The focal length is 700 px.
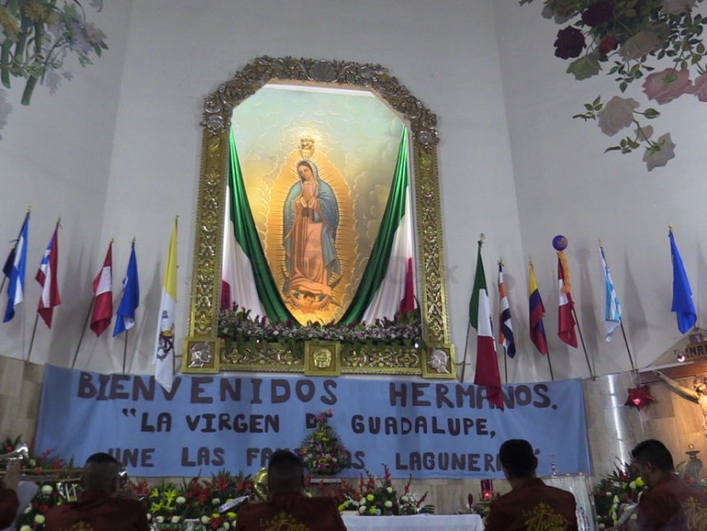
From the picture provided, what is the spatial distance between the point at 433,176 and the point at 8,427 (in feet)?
20.7

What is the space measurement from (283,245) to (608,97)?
16.1 feet

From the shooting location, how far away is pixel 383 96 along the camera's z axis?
1054cm

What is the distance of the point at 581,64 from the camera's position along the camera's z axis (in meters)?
3.44

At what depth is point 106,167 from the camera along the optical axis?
9.27 metres

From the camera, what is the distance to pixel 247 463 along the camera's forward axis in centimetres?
804

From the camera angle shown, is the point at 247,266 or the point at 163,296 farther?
the point at 247,266

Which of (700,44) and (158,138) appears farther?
(158,138)

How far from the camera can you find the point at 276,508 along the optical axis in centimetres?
322

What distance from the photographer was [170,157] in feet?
31.4

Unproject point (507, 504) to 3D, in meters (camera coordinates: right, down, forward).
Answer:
(0.74, 1.15, 3.37)

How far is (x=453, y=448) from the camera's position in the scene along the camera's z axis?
8523 millimetres

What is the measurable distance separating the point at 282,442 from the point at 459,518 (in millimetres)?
2533

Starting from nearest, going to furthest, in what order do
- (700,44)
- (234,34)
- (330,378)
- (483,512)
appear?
(700,44) → (483,512) → (330,378) → (234,34)

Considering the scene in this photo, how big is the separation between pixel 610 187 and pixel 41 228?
23.2 feet

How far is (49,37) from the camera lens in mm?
8484

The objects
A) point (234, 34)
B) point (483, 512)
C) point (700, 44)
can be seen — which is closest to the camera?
point (700, 44)

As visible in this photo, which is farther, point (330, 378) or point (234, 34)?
point (234, 34)

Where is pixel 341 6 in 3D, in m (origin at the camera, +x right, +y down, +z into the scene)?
(-0.19, -4.10, 11.11)

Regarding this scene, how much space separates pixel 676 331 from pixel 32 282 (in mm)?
7334

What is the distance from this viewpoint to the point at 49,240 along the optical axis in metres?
8.21

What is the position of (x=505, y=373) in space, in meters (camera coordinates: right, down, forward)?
(1.98, 1.40, 9.08)

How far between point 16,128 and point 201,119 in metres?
2.59
